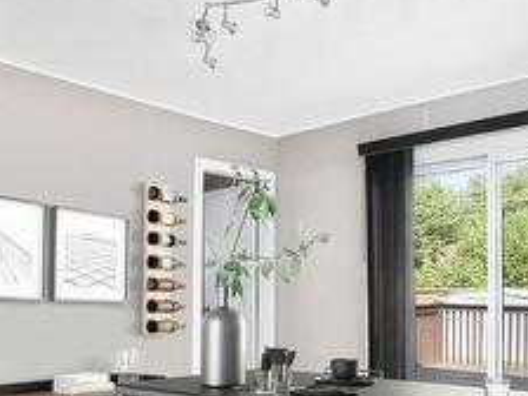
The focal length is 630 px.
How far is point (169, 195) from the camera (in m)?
4.93
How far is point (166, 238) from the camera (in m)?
4.94
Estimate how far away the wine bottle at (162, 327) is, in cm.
493.8
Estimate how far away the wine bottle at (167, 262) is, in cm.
492.0
